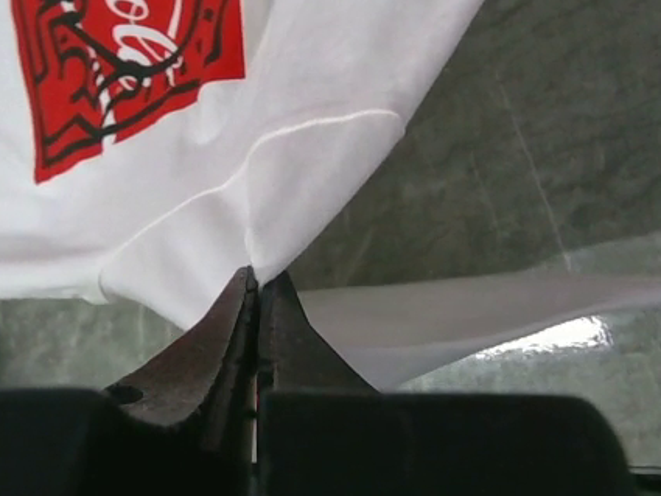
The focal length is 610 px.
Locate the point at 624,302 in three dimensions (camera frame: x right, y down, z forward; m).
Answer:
(0.112, 0.020, 0.244)

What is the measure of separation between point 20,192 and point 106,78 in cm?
13.9

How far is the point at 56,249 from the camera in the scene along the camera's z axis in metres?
0.430

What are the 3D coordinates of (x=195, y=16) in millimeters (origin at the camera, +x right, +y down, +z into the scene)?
(-78, -134, 341)

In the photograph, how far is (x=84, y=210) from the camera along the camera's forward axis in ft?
1.371

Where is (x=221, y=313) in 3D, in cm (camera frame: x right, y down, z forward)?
(-2.0, 1.2, 11.2)

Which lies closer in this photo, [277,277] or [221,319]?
[221,319]

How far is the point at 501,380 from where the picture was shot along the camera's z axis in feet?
0.918

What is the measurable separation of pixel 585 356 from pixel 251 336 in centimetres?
19.6

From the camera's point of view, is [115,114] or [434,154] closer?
[434,154]

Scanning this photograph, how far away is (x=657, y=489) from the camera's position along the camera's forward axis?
0.819 ft

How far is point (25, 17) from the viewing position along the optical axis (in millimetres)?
437

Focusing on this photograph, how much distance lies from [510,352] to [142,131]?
25.3 cm

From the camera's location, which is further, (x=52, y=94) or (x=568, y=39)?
(x=52, y=94)

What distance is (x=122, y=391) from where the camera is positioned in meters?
0.076

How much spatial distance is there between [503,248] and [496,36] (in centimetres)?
8.9

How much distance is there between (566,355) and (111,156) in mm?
299

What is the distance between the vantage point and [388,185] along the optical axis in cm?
29.4

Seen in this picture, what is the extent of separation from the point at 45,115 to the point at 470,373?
0.352 m

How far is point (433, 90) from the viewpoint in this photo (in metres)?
0.274

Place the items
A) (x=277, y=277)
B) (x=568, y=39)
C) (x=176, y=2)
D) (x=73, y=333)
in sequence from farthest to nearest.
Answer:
1. (x=73, y=333)
2. (x=176, y=2)
3. (x=568, y=39)
4. (x=277, y=277)

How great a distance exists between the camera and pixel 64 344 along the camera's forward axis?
0.476 metres

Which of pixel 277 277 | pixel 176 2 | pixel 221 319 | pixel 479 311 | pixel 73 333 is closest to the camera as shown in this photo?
pixel 221 319
